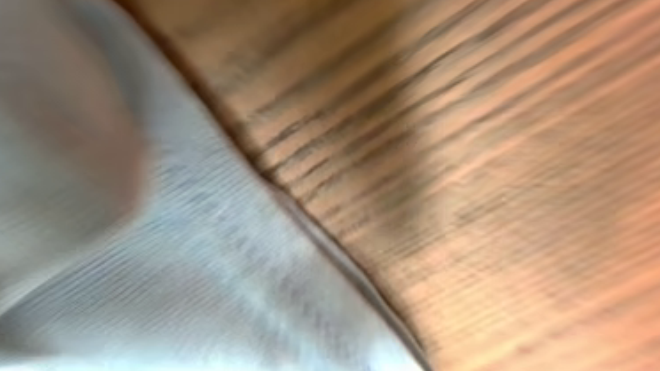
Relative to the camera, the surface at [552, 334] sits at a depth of 14cm.
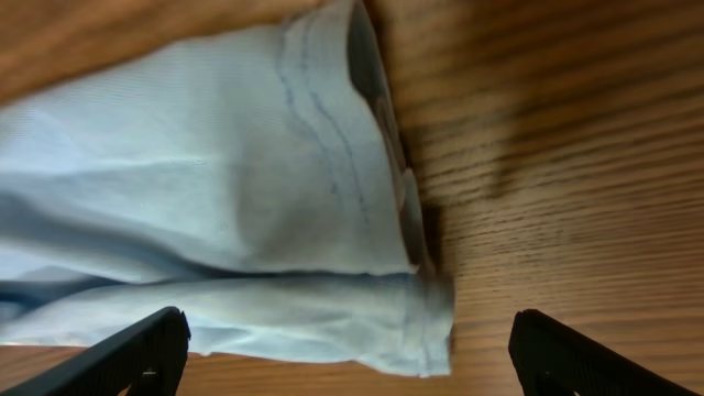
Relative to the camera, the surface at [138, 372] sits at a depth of 7cm.
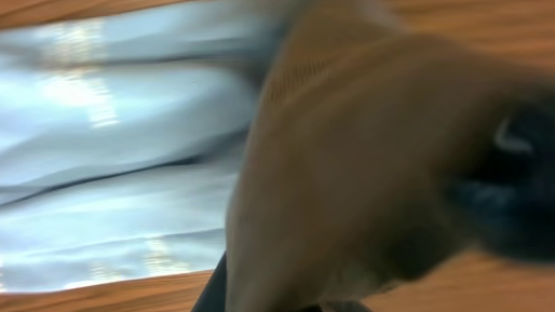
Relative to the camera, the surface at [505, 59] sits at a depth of 16cm.
